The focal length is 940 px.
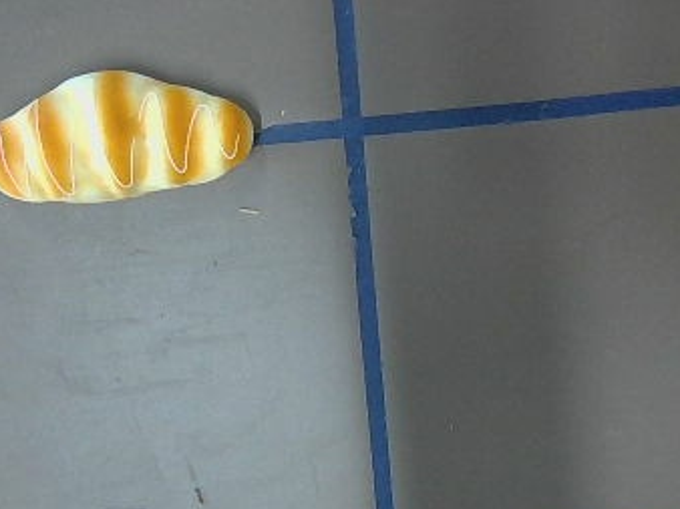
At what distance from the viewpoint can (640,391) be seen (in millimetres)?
518

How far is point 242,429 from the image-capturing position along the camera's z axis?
1.711ft

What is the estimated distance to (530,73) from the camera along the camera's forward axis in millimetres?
490

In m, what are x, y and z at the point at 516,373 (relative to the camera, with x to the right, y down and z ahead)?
(0.097, 0.066, 0.516)

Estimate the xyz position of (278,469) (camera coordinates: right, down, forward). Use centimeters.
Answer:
(-3.5, 12.1, 52.6)

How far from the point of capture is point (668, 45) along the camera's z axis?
0.487 meters

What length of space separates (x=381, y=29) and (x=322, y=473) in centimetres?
24.4

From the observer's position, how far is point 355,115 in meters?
0.493

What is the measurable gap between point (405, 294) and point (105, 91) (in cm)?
18.5

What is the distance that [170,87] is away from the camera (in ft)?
1.546

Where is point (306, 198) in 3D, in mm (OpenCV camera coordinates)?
(-17, -30, 500)

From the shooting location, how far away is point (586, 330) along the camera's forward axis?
0.512 metres

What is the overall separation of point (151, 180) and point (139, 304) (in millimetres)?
77

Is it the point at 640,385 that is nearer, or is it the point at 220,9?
the point at 220,9

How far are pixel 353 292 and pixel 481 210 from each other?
0.268ft

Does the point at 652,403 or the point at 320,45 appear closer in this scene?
the point at 320,45

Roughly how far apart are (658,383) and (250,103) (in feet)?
0.886

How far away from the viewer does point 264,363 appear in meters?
0.515

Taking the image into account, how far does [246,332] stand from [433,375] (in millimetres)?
105

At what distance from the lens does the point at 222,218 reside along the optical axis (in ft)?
1.648
